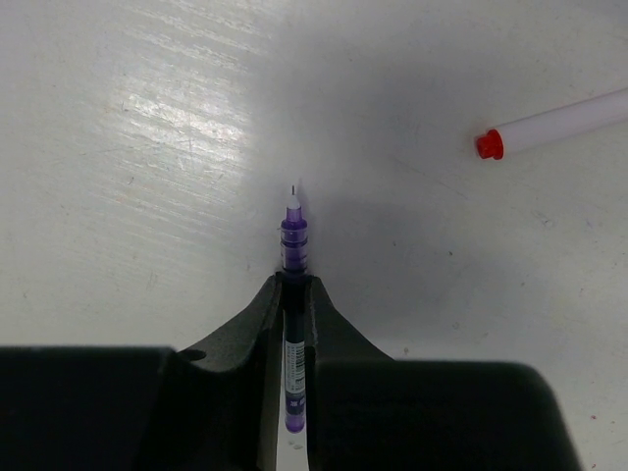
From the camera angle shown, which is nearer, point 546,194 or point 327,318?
point 327,318

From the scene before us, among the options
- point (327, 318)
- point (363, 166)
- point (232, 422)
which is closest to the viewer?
point (232, 422)

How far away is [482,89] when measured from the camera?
0.384ft

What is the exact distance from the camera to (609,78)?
115 millimetres

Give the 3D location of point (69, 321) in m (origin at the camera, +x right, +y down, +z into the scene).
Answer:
(-0.104, 0.035, 0.162)

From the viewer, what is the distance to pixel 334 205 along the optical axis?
13.6 centimetres

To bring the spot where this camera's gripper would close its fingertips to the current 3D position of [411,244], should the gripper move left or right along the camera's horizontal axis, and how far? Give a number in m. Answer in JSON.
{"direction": "right", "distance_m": 0.043}

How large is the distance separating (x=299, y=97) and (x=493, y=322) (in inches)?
4.72

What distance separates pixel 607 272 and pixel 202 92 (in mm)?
163

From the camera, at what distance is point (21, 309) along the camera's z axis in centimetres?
15.9

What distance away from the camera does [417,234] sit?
141 millimetres

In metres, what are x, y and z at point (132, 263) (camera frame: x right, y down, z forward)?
(-0.069, 0.010, 0.148)

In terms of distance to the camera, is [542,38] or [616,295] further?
[616,295]

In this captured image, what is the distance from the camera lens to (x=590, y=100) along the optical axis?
11.6cm

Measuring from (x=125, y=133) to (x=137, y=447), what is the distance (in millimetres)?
113

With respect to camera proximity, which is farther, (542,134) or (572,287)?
(572,287)

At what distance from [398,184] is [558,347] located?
4.30 inches

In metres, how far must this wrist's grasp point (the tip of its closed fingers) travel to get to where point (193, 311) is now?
0.05

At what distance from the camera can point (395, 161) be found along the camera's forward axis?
0.13m

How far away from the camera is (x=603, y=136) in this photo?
0.12 m

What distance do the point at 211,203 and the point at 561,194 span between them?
12.3 centimetres

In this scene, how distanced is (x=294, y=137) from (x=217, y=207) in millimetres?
37

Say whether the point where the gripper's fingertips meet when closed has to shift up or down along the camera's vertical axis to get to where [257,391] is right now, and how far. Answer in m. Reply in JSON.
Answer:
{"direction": "down", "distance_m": 0.017}

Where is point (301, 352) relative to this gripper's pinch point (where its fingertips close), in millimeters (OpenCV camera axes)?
(1, 30, 10)

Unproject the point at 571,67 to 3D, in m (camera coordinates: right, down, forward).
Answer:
(0.078, -0.051, 0.114)

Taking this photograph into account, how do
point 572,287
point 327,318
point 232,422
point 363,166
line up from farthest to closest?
point 572,287 > point 363,166 > point 327,318 > point 232,422

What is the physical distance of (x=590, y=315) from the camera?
0.521ft
